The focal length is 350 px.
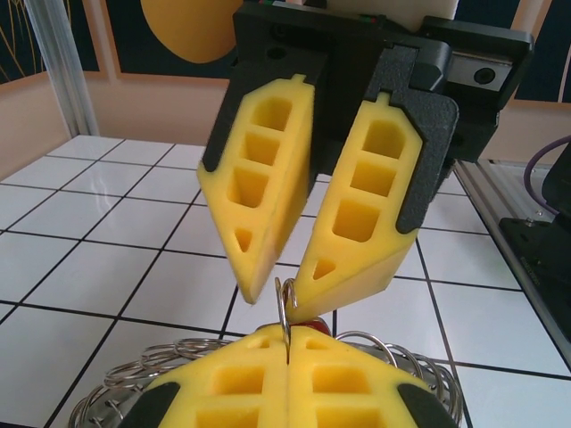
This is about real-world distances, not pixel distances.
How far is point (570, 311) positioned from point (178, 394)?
16.24 inches

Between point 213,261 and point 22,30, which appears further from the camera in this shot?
point 22,30

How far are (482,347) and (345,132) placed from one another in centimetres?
27.5

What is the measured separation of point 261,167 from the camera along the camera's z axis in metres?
0.101

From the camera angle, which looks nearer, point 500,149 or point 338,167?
point 338,167

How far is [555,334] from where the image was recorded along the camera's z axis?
325mm

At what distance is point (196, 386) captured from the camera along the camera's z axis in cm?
6.4

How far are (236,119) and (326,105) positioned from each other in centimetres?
4.3

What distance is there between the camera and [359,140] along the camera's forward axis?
0.319 ft

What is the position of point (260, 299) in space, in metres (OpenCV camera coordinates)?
(-0.024, 0.083, 0.351)

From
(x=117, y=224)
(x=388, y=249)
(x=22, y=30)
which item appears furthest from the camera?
(x=22, y=30)

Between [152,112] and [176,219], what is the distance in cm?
33.6

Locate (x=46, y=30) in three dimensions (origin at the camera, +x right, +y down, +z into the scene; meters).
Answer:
(-0.412, -0.322, 0.608)

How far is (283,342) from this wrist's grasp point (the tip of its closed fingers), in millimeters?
14

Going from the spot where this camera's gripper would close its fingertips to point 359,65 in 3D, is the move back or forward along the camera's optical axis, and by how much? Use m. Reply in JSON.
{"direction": "forward", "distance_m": 0.022}

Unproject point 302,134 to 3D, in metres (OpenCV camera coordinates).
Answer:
(0.006, -0.025, 0.109)

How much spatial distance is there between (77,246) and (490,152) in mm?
681

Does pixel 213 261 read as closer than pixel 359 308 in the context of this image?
No

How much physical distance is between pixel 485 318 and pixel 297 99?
13.03 inches

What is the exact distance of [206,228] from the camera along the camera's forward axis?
444 millimetres

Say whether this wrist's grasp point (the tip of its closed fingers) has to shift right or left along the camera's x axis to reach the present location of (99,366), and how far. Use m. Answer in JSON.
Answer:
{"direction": "left", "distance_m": 0.151}

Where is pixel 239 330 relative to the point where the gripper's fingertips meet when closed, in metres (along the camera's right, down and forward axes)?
(-0.042, 0.070, 0.226)

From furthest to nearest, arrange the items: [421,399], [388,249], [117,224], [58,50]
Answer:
[58,50] > [117,224] > [388,249] > [421,399]

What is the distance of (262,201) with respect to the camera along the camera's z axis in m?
0.098

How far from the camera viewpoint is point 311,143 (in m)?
0.126

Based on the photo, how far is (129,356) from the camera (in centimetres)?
29.3

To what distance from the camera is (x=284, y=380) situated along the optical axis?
0.066 m
